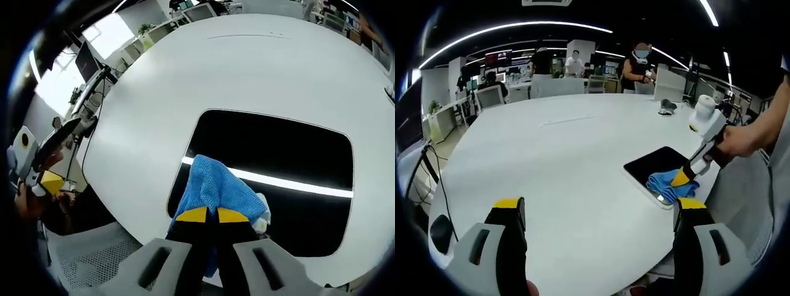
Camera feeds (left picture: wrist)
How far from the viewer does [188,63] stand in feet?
0.930

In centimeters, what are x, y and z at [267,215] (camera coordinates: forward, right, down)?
(10.5, 6.3, 6.4)

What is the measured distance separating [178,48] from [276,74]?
396 mm

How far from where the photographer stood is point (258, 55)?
0.217 metres

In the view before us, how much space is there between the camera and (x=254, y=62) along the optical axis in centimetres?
21.0

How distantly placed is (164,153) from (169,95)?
13.1 centimetres

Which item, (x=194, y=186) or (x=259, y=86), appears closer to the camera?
(x=194, y=186)

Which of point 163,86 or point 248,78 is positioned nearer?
point 248,78

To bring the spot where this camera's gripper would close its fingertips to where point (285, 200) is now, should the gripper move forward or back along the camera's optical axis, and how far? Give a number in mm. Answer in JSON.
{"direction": "back", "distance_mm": 20}

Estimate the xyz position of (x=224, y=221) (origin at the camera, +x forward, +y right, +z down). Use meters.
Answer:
(0.080, 0.014, 0.050)

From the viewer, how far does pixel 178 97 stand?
0.230 m

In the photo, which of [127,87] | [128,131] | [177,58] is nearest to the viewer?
[128,131]

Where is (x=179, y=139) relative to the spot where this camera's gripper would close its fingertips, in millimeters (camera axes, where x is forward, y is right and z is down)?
(61, -48, -71)

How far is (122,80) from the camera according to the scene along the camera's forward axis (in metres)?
0.474

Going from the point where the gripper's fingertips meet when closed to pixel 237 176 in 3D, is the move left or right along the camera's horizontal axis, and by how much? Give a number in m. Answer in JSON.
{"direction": "right", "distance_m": 0.026}

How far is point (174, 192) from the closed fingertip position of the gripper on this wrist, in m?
0.056

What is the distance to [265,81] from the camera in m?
0.180

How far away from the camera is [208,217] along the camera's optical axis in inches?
3.59

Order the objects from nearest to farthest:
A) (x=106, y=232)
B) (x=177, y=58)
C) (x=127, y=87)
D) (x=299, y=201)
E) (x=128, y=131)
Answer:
(x=299, y=201) < (x=106, y=232) < (x=128, y=131) < (x=177, y=58) < (x=127, y=87)

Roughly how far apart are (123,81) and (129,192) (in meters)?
0.532

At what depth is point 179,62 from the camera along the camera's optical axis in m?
0.307

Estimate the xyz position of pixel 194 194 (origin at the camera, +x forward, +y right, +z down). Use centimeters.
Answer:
(11.5, -0.9, 4.1)

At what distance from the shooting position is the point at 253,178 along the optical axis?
0.129 m

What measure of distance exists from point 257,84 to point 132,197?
10.92 inches

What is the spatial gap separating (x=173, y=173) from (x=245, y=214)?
0.108 metres

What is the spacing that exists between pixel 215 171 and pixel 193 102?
0.138 metres

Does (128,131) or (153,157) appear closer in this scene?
(153,157)
